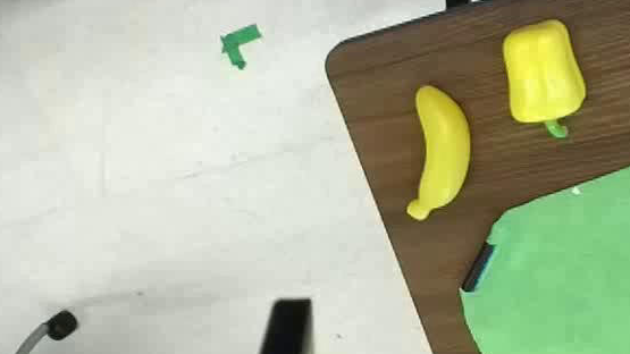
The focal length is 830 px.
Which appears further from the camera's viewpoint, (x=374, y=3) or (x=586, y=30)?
(x=374, y=3)

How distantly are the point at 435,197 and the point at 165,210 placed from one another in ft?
3.537

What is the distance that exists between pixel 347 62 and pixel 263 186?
3.062ft

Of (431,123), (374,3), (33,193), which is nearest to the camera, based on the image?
(431,123)

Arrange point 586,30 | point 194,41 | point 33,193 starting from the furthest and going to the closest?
point 33,193 → point 194,41 → point 586,30

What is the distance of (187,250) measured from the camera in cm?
162.9

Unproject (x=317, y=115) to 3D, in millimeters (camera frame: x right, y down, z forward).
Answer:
(6, -103, 1414)

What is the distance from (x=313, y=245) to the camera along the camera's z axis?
1.526 metres

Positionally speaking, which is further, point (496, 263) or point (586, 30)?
point (496, 263)

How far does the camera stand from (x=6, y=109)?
1.625 m

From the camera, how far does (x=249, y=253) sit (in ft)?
5.195

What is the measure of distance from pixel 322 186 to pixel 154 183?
33.0 centimetres

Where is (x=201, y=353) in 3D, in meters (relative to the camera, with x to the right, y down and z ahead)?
(-0.233, 0.367, 1.735)

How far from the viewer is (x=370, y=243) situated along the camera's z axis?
1484mm

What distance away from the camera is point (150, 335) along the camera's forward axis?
1.762m

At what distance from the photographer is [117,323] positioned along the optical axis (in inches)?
69.90

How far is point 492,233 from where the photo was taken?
23.66 inches

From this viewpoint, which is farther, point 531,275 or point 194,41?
point 194,41

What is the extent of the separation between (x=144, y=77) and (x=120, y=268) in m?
0.423

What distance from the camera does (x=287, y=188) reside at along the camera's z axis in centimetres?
149.4

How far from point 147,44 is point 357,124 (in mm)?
932

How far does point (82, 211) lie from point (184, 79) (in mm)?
385

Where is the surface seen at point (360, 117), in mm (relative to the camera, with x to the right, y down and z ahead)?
(33, -42, 603)
